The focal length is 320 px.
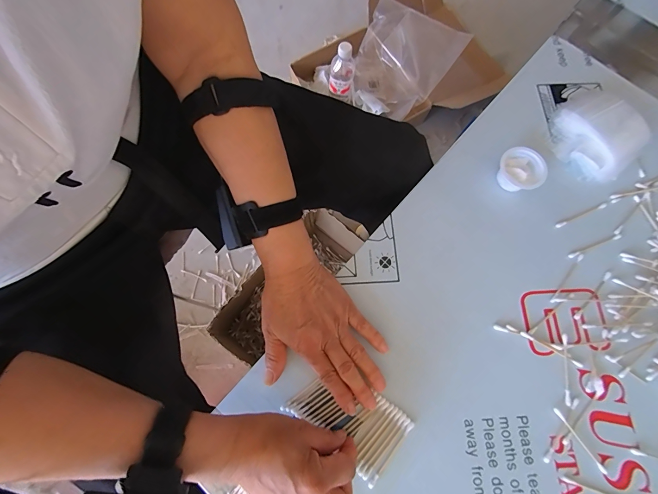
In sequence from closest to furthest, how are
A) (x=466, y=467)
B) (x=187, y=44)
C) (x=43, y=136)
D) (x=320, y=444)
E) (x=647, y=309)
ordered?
1. (x=43, y=136)
2. (x=187, y=44)
3. (x=320, y=444)
4. (x=466, y=467)
5. (x=647, y=309)

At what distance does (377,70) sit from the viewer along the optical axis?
0.94 m

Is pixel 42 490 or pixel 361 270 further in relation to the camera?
pixel 42 490

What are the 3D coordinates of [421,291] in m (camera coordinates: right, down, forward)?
(0.105, 0.050, 0.369)

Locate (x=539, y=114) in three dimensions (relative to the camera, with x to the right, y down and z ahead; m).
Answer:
(0.283, -0.179, 0.435)

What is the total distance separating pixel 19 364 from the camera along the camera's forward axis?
8.57 inches

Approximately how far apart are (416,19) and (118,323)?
100.3 cm

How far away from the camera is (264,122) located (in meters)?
0.28

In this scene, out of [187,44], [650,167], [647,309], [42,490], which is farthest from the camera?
[42,490]

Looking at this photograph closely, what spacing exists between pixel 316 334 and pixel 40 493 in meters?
0.61

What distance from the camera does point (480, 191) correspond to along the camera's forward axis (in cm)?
41.1

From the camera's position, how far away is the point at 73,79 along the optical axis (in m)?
0.16

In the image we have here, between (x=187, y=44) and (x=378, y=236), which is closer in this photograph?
(x=187, y=44)

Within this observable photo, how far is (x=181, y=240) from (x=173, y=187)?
0.374 feet

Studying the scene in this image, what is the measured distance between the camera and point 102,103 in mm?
185

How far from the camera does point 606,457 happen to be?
0.33 meters

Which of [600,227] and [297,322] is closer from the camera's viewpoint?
[297,322]

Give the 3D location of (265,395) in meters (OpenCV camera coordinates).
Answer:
(-0.068, 0.156, 0.341)

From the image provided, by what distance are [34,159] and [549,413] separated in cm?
47.1

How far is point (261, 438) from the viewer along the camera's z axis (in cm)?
26.2

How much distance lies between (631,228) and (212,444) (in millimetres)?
509

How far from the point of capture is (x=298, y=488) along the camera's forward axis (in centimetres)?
24.7

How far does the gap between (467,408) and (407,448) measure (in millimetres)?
75
